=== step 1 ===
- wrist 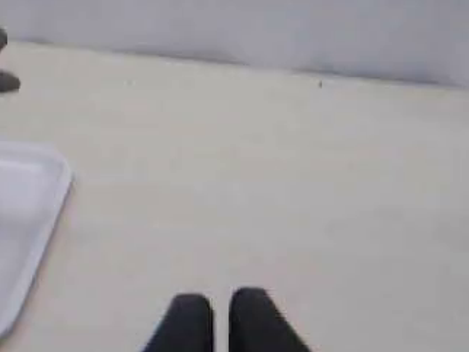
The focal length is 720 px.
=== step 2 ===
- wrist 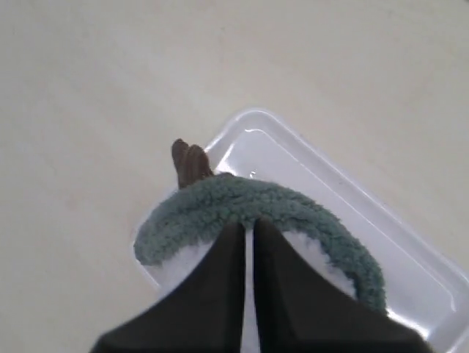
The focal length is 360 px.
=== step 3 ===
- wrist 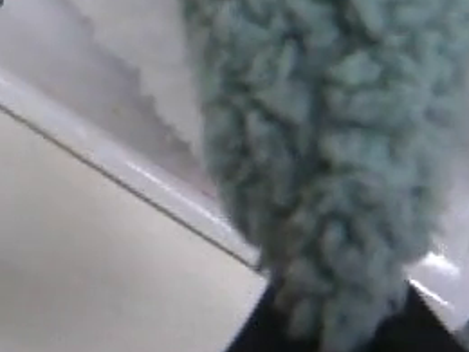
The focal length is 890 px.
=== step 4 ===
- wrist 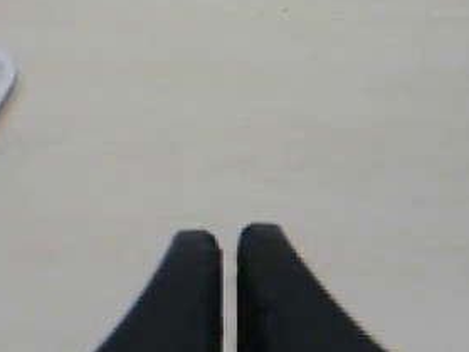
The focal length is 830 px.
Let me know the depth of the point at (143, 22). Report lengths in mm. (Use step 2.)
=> 383 mm
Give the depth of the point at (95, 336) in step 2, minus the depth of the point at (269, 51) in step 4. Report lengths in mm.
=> -150 mm
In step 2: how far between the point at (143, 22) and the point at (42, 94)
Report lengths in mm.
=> 132 mm
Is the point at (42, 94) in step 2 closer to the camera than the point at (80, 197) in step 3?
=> no
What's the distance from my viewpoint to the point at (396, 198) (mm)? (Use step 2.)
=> 314 mm
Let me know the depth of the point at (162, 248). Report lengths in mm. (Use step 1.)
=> 431 mm
